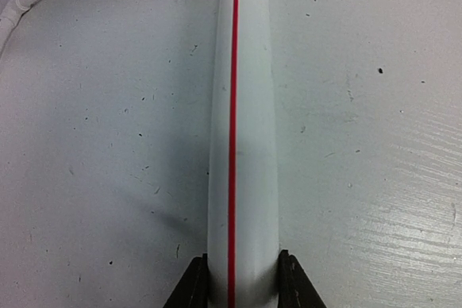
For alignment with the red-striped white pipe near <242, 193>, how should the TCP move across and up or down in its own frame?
left 0.2 centimetres / up 2.5 centimetres
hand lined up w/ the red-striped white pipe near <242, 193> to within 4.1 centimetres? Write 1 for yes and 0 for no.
1
